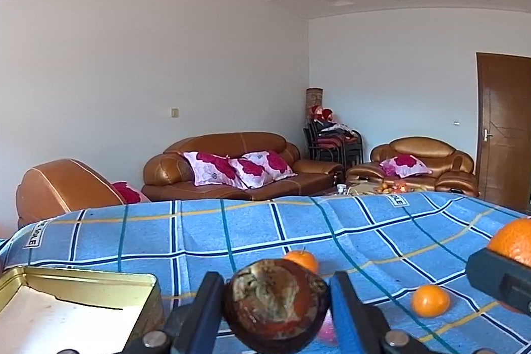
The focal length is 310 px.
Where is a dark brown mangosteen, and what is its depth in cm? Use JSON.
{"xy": [277, 306], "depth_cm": 10.5}
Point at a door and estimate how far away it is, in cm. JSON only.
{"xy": [506, 124], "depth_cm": 323.3}
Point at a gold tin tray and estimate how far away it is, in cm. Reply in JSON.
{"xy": [83, 279], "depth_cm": 27.5}
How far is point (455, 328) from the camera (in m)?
0.25
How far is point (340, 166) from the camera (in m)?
3.72
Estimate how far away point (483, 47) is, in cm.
312.7
